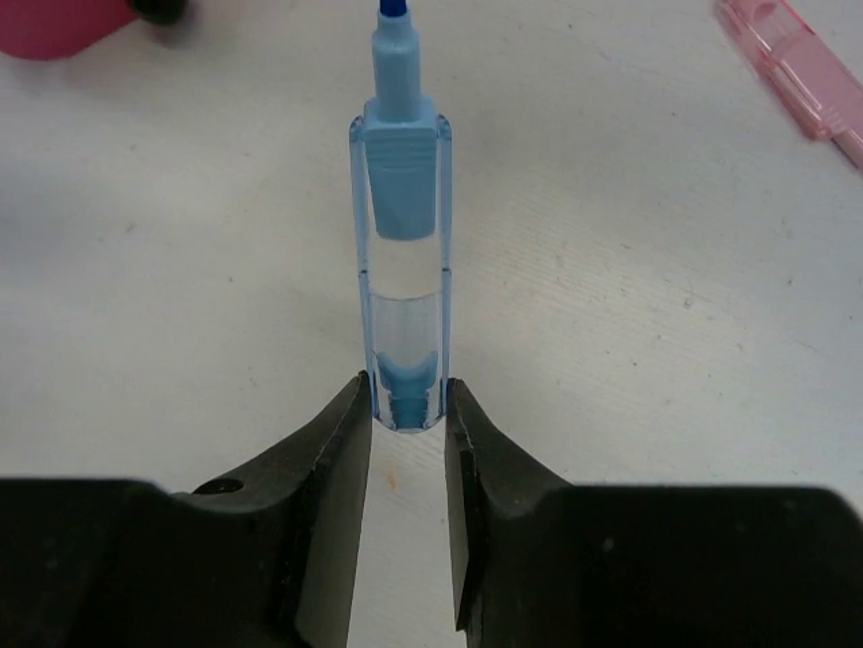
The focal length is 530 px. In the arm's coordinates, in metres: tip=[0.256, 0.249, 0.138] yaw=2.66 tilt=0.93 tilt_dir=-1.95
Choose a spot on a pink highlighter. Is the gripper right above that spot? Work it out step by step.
Pink highlighter: at (823, 95)
Where the gripper would land: (409, 390)
Error right in the picture: about 0.171 m
Error up in the picture: about 0.129 m
Picture right, in the arm's axes = (cos(yaw), sin(yaw)) = (cos(2.66), sin(2.66)) = (-0.886, 0.463)
Picture up, in the arm's axes = (-sin(yaw), cos(yaw)) = (-0.463, -0.886)
Move = error right * picture right + error up * picture up = 0.171 * (-0.886, 0.463) + 0.129 * (-0.463, -0.886) = (-0.211, -0.035) m
Goal = tip + move = (0.256, 0.249) + (-0.211, -0.035) = (0.045, 0.214) m
Distance to move = sqrt((-0.211)^2 + (-0.035)^2) = 0.214 m
Lined up (within 0.02 m)? 0.214 >= 0.02, so no
